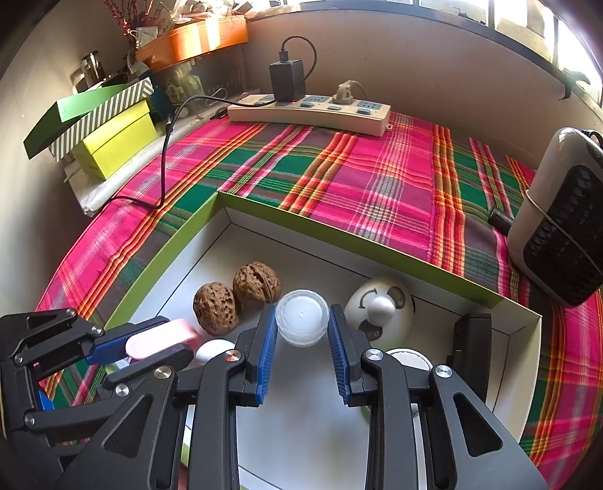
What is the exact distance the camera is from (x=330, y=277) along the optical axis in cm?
14.8

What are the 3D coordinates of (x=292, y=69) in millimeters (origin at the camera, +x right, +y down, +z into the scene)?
(-10, -255, 248)

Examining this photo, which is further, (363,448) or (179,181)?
(179,181)

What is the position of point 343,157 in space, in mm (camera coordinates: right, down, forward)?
(47, -102, 230)

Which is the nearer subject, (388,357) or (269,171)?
(388,357)

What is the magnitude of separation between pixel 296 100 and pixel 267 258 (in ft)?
0.868

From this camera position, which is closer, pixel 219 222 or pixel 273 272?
pixel 273 272

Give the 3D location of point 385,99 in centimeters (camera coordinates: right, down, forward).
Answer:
(16.4, -29.5, 35.2)

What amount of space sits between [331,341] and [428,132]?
0.326 metres

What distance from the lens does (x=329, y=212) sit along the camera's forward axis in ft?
0.599

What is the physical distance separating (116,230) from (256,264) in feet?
0.663

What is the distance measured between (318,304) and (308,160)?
6.64 inches

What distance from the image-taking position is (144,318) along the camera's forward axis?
0.131m

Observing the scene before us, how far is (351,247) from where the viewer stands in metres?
0.129

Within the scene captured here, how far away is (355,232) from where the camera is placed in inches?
6.64

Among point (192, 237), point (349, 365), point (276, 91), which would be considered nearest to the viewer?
point (349, 365)

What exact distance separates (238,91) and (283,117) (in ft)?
0.911

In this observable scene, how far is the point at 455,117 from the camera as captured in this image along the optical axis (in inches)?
11.70

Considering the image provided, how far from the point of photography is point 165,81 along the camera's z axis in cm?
36.1

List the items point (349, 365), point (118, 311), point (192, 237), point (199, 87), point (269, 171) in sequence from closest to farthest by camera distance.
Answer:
point (349, 365), point (118, 311), point (192, 237), point (269, 171), point (199, 87)

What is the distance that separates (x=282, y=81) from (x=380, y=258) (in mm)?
296

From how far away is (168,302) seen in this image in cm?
14.6

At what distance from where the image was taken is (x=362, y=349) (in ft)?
0.270
